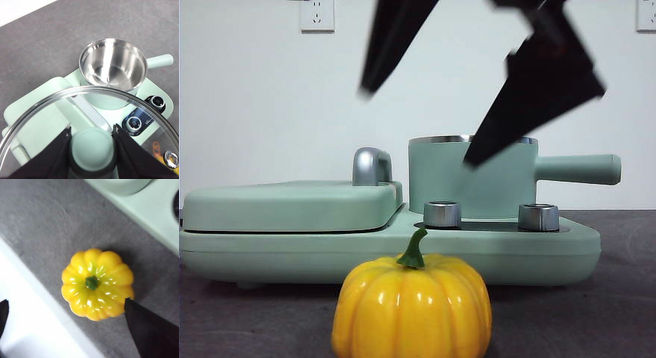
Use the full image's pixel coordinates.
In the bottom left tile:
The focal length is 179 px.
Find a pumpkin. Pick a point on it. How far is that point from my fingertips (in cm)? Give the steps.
Where the fingertips would meet: at (68, 304), depth ≈ 12.3 cm
Pumpkin: at (97, 284), depth ≈ 18.5 cm
Ahead = object depth - fingertip depth = 18.5 - 12.3 = 6.2 cm
Right of the fingertips ≈ 3.1 cm
Down from the fingertips ≈ -0.7 cm
Distance = √(ahead² + right² + down²) = √(6.2² + 3.1² + (-0.7)²) = 7.0 cm
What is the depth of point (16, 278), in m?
0.283
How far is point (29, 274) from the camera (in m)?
0.275
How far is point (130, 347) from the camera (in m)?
0.219
